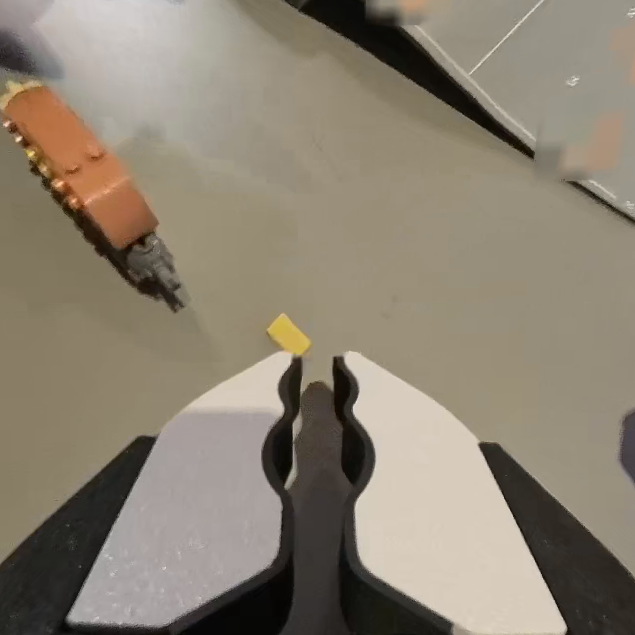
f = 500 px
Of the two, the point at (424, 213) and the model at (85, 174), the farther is the point at (424, 213).
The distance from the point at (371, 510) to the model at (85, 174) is 0.133 m.
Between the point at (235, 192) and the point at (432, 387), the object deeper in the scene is the point at (235, 192).
